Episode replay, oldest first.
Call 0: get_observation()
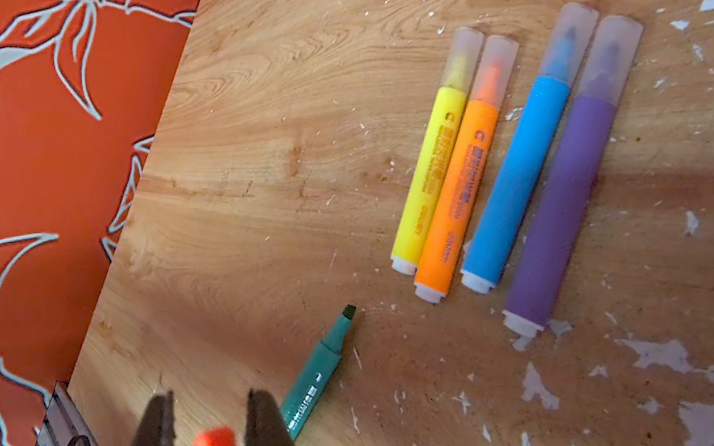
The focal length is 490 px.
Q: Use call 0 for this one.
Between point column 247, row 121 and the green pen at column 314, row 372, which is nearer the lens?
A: green pen at column 314, row 372
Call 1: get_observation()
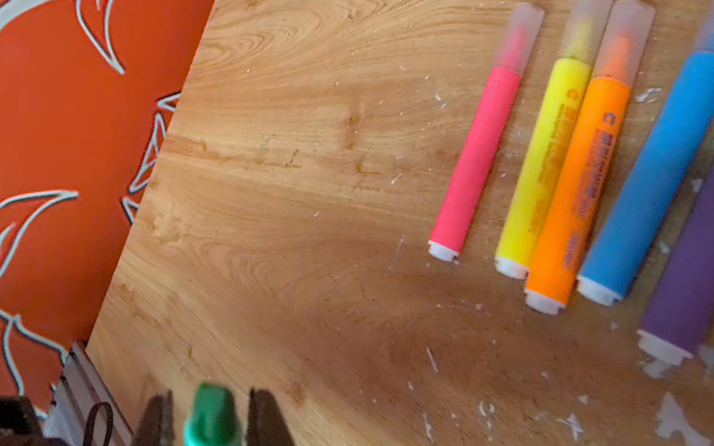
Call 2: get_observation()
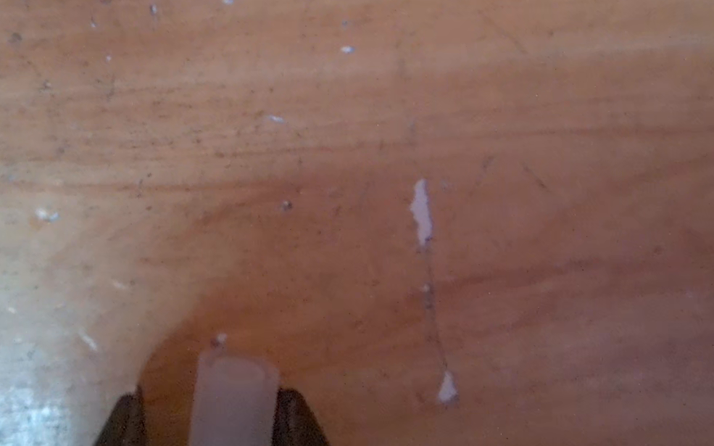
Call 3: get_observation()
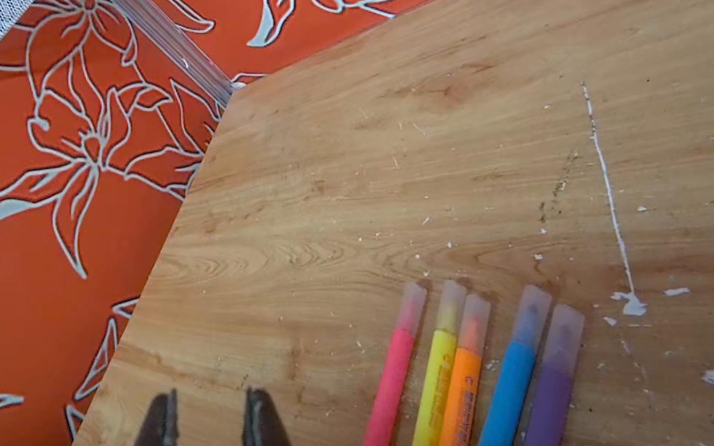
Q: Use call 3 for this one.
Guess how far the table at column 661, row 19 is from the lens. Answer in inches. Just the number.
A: 16.7
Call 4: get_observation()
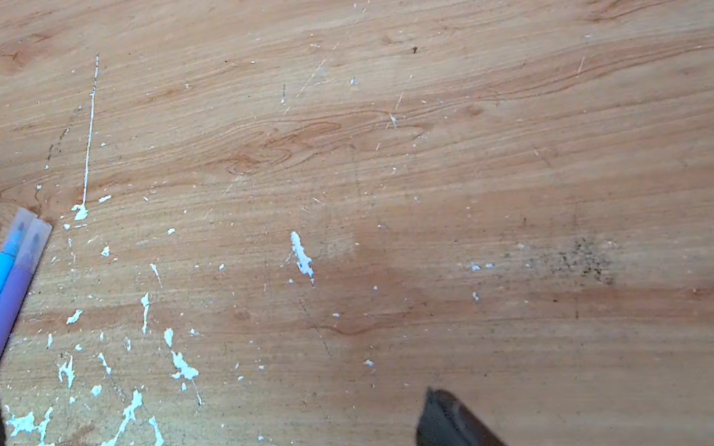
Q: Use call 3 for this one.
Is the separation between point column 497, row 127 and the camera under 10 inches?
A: No.
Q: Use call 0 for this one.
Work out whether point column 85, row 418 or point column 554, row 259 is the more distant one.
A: point column 85, row 418
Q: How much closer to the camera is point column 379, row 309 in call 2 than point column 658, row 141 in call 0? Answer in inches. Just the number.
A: 4.9
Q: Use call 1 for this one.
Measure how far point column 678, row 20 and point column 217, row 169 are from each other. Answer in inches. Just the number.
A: 13.8
